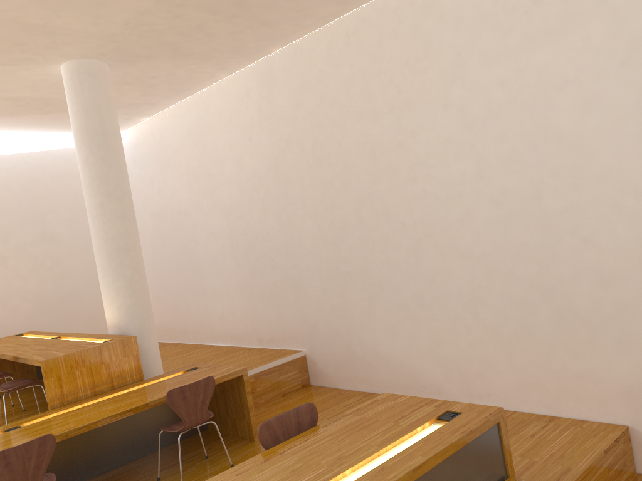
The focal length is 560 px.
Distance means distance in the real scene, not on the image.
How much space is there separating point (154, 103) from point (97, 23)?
2512 millimetres

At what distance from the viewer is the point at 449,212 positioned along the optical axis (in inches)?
172

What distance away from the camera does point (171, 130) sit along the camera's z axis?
24.1 ft

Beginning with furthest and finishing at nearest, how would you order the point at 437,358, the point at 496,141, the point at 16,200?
the point at 16,200 > the point at 437,358 > the point at 496,141

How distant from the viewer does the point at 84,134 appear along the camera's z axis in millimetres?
5128

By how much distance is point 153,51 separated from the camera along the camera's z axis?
17.1ft

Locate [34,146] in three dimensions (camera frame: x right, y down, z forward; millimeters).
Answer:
(-4074, -1331, 7896)

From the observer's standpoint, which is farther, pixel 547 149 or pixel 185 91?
pixel 185 91

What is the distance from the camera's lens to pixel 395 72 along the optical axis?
4.57 meters

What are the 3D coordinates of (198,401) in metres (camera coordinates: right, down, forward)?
(-0.87, 1.14, 3.93)

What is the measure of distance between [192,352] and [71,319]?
2144 millimetres

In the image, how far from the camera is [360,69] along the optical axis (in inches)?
190

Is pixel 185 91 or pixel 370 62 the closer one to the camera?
pixel 370 62

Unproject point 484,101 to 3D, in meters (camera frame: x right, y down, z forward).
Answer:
(1.19, -1.01, 4.03)

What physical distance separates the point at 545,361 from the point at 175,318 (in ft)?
17.8

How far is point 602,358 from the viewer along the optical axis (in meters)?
3.67

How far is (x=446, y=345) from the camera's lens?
457 centimetres

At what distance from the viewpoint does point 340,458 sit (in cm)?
239

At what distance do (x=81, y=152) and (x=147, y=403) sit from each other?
8.29ft

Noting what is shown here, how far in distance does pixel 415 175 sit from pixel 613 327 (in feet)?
6.05

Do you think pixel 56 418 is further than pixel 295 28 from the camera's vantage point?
No

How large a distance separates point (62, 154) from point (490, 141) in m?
6.39

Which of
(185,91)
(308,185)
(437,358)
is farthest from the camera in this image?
(185,91)
